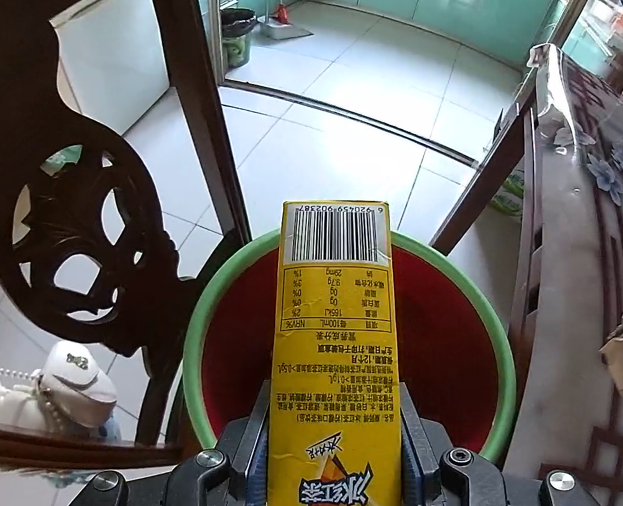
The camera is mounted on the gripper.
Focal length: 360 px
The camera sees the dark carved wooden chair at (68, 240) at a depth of 22.1 cm.
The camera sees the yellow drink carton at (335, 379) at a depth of 8.9 cm.
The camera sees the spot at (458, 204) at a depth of 87.6 cm.
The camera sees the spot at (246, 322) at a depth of 29.4 cm.
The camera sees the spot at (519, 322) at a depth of 26.1 cm.
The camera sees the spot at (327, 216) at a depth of 11.6 cm.
